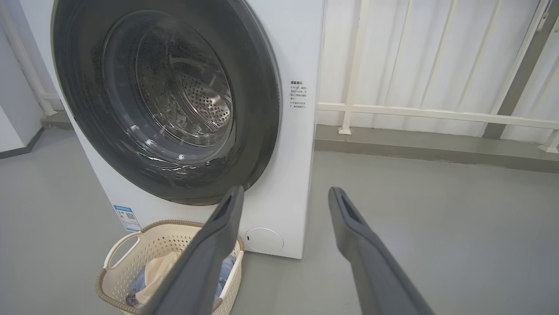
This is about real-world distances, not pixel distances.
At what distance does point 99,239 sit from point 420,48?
153.7 cm

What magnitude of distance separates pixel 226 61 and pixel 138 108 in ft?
0.97

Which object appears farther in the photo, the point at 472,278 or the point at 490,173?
the point at 490,173

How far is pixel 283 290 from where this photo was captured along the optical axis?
0.54 m

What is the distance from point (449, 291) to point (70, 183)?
1.45 meters

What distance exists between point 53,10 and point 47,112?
1583 millimetres

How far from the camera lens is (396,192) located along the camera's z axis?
0.90m

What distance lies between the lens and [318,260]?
613mm

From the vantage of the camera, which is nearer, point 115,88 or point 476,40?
point 115,88

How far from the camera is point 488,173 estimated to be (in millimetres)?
1010

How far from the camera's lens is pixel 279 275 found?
1.882ft

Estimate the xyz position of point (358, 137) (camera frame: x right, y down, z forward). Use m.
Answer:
(0.450, -0.108, 1.213)

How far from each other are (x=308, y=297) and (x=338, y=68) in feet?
3.42

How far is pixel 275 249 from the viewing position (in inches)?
23.01

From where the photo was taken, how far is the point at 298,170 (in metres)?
0.45

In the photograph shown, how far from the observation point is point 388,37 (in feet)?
3.41

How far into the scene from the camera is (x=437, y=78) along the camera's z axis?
1.08 meters

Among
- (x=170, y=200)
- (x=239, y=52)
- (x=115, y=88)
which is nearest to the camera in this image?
(x=239, y=52)

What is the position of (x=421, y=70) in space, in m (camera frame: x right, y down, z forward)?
(0.727, -0.441, 1.076)

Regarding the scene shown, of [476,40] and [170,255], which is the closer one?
[170,255]

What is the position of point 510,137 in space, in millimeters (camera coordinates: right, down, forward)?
(1296, -108, 1143)

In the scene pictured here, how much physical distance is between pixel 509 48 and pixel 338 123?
2.792ft

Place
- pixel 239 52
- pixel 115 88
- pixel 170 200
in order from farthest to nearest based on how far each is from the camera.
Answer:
pixel 170 200 > pixel 115 88 > pixel 239 52
